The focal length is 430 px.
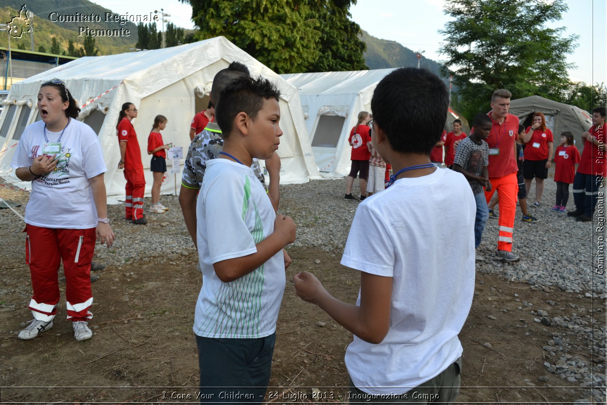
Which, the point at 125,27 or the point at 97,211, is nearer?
the point at 97,211

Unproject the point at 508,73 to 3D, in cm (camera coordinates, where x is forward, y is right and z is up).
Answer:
(2691, 1275, 802)

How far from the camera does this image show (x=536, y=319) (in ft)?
13.6

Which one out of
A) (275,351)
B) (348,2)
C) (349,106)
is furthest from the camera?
(348,2)

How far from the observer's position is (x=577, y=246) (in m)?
6.80

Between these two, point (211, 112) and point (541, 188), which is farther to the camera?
point (541, 188)

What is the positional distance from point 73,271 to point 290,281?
233 cm

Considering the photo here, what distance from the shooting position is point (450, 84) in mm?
32719

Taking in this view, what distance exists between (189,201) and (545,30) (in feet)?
101

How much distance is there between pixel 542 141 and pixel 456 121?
1.82 meters

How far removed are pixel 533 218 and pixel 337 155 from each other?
22.0 ft

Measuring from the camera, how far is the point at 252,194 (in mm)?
1593

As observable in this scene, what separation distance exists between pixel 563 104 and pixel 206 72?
16054 millimetres

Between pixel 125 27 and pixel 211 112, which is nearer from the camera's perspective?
pixel 211 112

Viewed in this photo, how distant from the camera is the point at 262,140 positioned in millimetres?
1712

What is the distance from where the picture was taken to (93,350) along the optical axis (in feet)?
11.1

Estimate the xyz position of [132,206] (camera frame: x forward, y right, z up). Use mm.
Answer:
(7348, -2895, -71)

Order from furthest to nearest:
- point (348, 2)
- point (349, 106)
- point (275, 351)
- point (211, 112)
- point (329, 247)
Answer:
point (348, 2) > point (349, 106) > point (329, 247) > point (211, 112) > point (275, 351)

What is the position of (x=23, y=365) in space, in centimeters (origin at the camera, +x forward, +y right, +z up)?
(314, -204, -118)

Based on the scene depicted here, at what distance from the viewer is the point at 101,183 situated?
342 centimetres

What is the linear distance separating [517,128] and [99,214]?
4931 mm

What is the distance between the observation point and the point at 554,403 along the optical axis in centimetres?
286

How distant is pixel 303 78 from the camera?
58.0ft
